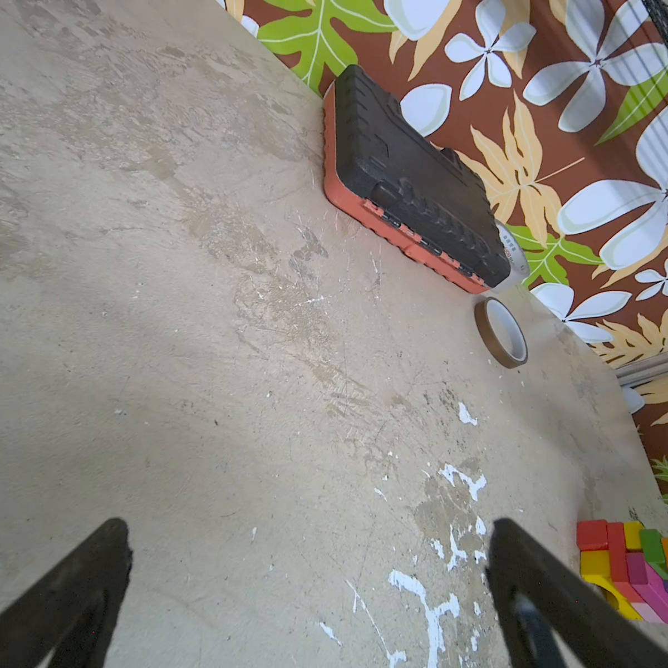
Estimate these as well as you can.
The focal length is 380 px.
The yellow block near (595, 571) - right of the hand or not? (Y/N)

Y

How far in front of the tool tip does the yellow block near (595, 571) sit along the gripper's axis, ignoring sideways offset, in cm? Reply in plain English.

Along the tool axis, the yellow block near (595, 571) sits beyond the tool tip by 17.3cm.

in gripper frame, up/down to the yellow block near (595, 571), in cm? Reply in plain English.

From the hand camera's perspective, the yellow block near (595, 571) is offset from the gripper centerline by 29.1cm down.

